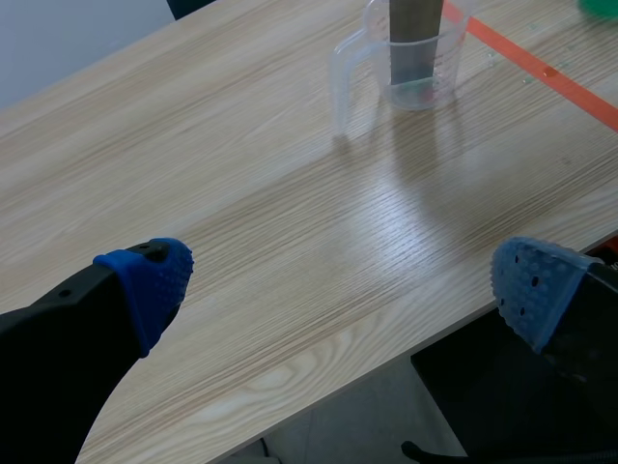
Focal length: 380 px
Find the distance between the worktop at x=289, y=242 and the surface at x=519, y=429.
Roughly 32.8 cm.
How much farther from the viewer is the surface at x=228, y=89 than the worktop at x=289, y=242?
Roughly 12.9 cm.
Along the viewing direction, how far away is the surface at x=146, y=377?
Roughly 30.5 cm.
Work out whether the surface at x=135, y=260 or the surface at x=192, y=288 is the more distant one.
The surface at x=192, y=288.
